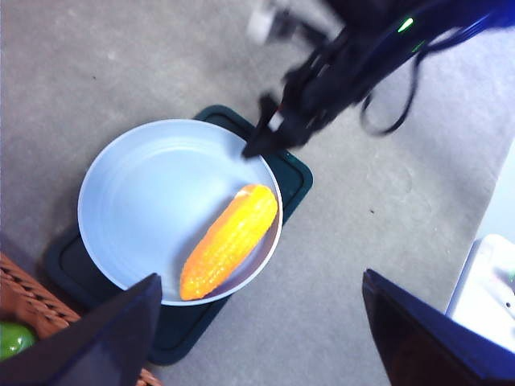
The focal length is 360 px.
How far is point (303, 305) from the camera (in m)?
0.389
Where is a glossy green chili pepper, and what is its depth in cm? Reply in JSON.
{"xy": [17, 337], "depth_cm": 28.2}
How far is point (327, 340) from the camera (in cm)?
37.9
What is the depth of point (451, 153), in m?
0.527
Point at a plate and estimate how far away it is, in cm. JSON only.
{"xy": [159, 184], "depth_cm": 40.7}
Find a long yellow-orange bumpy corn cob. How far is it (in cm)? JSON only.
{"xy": [245, 220], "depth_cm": 35.9}
